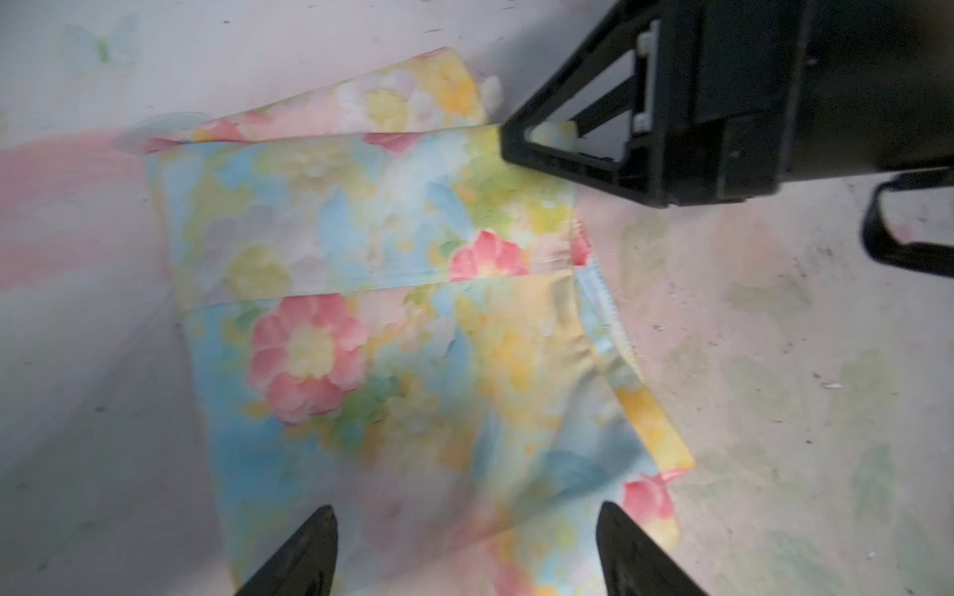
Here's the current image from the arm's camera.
For the fingers to line up with the floral skirt at (x=360, y=310), the hand should shift 0.044 m left.
Moving straight along its axis, the tool tip reaches the level of the floral skirt at (x=360, y=310) after 0.070 m.
The up/down move of the end effector in its own frame that lines it up with the floral skirt at (x=360, y=310) is 0.027 m up.
